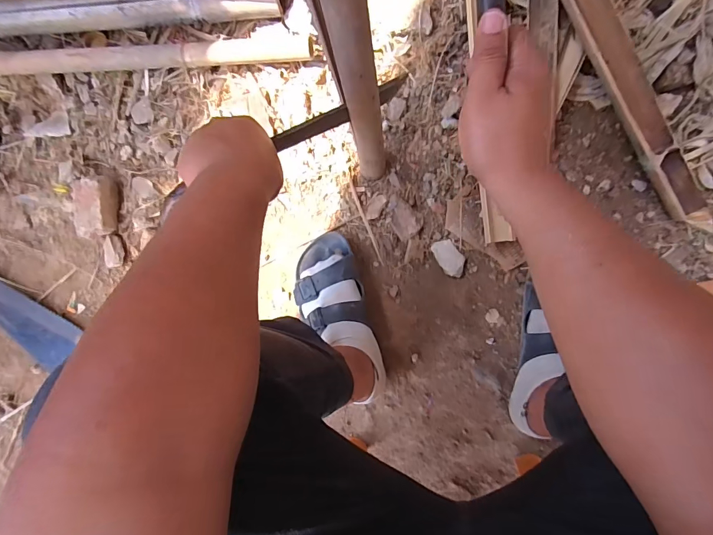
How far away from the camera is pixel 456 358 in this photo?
65.1 cm

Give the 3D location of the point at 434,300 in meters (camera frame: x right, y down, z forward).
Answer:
(0.130, 0.055, 0.660)

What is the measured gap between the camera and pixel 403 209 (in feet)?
2.111

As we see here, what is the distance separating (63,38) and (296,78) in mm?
478

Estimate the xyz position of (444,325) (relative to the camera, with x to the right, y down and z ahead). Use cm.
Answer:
(14.5, 9.7, 65.5)

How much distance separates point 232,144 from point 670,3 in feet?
2.165

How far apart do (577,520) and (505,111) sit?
0.311 m

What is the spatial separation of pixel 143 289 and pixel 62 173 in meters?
0.713

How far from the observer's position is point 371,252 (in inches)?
26.13

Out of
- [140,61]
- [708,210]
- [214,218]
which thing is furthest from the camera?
[140,61]

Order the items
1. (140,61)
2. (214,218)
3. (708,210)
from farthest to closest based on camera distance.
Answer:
(140,61), (708,210), (214,218)

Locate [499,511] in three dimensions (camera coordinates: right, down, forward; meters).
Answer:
(0.120, 0.203, 0.328)

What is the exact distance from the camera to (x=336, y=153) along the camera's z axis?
2.182ft

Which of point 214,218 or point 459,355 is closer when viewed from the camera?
point 214,218

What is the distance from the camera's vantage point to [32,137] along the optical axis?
78.0 centimetres

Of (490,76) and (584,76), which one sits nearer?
(490,76)

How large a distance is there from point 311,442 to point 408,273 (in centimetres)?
38.0

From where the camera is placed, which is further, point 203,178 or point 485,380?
point 485,380

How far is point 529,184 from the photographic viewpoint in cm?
27.4

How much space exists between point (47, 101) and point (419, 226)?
2.454ft

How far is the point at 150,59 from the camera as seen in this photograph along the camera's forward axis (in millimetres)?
673

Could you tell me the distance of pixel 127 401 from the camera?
0.189 metres

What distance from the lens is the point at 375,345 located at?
0.608 m
